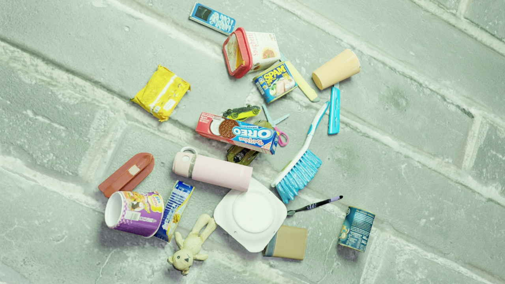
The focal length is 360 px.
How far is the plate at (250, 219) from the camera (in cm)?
93.7
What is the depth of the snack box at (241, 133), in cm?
92.9
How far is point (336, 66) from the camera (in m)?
1.009
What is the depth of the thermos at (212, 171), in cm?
92.8
